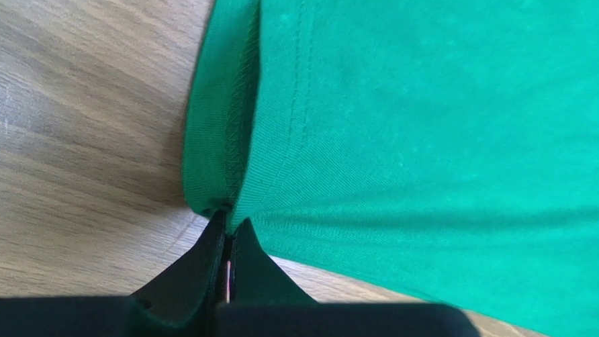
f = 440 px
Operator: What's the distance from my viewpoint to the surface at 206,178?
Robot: Somewhere near 15.4 cm.
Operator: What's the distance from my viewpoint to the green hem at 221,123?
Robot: Somewhere near 15.0 cm.
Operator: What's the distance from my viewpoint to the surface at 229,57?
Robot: Somewhere near 14.4 cm.
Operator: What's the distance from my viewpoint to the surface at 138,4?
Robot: Somewhere near 12.6 cm.
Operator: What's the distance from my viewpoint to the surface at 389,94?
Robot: Somewhere near 17.4 cm.
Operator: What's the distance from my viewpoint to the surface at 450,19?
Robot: Somewhere near 17.5 cm.
